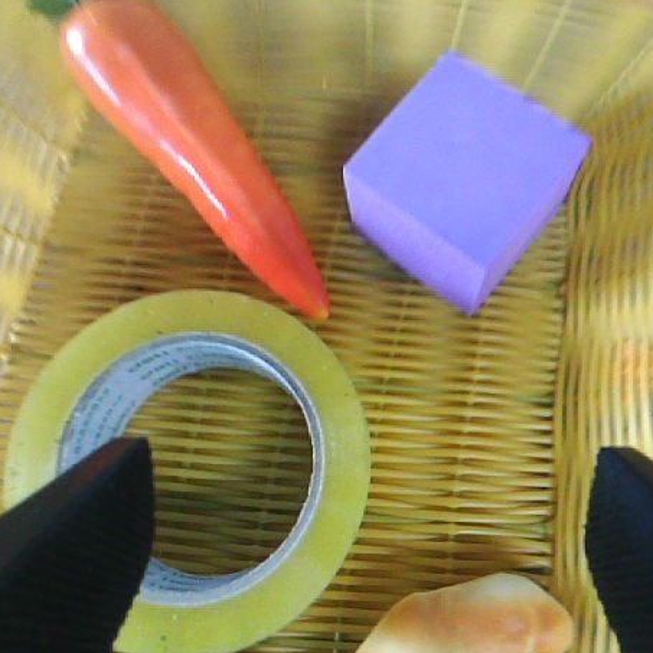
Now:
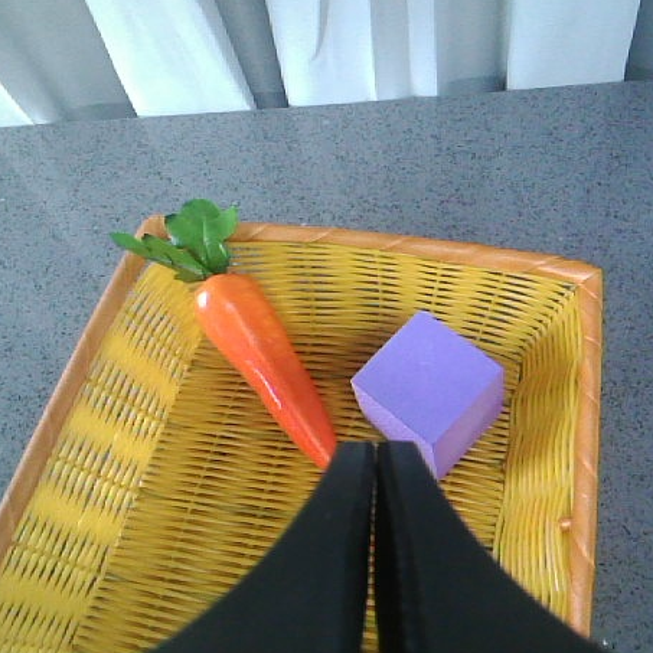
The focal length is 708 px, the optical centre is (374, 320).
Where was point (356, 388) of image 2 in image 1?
[353, 183]
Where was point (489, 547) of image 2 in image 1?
[548, 402]
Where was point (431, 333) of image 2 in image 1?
[470, 91]
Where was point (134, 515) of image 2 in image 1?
[8, 385]
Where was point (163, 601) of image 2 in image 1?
hidden
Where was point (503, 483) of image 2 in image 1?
[565, 313]
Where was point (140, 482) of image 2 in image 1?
[11, 336]
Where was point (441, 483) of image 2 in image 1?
[476, 319]
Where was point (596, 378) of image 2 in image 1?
out of view
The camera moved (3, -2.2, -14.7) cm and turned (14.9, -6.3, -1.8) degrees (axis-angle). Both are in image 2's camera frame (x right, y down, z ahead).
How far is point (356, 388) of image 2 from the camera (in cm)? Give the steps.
In image 1: (353, 183)
Lens distortion: small
With the camera's turn undone = (353, 183) rotated by (-14.9, 6.3, 1.8) degrees = (432, 370)
Shift in x = 432 - 356 = 76 px
Pixels from centre = 432 - 374 = 58 px
Depth = (focal length * move right - pixels from centre * move ahead) / shift = (708 * 3 - 58 * (-14.7)) / 76 = (2124 - (-852.6)) / 76 = 2976.6 / 76 = 39.2 cm
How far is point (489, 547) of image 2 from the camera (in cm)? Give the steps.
In image 1: (548, 402)
Lens distortion: small
With the camera's turn undone = (548, 402) rotated by (-14.9, 6.3, 1.8) degrees = (643, 613)
Shift in x = 643 - 489 = 154 px
Pixels from centre = 643 - 374 = 269 px
Depth = (focal length * move right - pixels from centre * move ahead) / shift = (708 * 3 - 269 * (-14.7)) / 154 = (2124 - (-3954.3)) / 154 = 6078.3 / 154 = 39.5 cm
